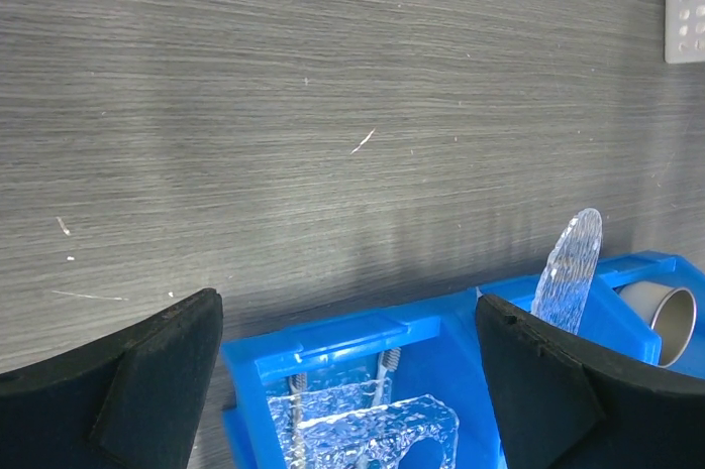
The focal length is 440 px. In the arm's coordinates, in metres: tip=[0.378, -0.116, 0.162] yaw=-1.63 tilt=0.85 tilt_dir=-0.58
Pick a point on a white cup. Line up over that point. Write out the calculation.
White cup: pixel (662, 303)
Spot straight below the gripper: (238, 240)
Offset right in the image ≈ 0.346 m
Offset up in the image ≈ -0.071 m
Image right, in the arm's axes = (cos(yaw), sin(yaw)) = (cos(-1.63), sin(-1.63)) = (-0.059, -0.998)
Image up, in the arm's axes = (-sin(yaw), cos(yaw)) = (0.998, -0.059)
Move = offset right × image right + offset up × image up = 0.346 × (-0.059, -0.998) + (-0.071) × (0.998, -0.059) = (-0.091, -0.341) m
Goal = tip + move = (0.378, -0.116) + (-0.091, -0.341) = (0.287, -0.457) m
Length of the move = √((-0.091)² + (-0.341)²) = 0.353 m
Already lined up (within 0.02 m)? 0.353 ≥ 0.02, so no
